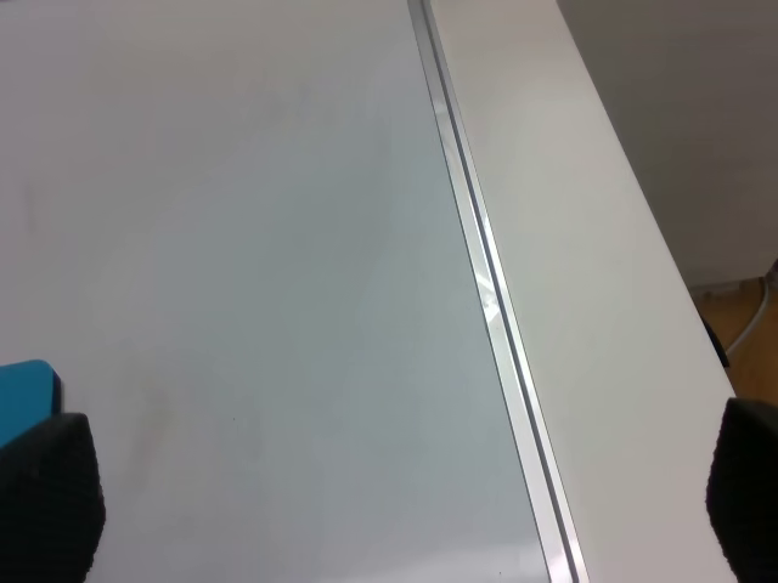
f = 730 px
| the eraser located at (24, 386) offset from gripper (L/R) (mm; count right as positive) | -204 |
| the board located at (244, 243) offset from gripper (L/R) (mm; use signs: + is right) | -95 |
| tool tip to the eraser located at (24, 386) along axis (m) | 0.262 |
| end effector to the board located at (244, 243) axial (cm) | 35.5 |
